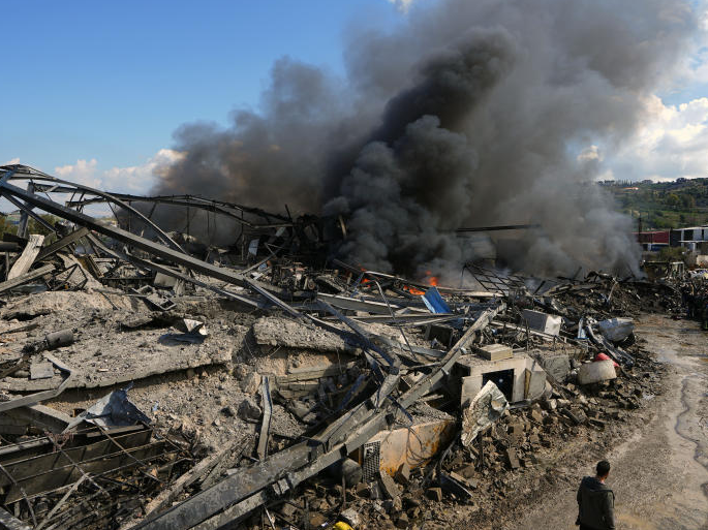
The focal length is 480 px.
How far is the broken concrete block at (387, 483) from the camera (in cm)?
562.9
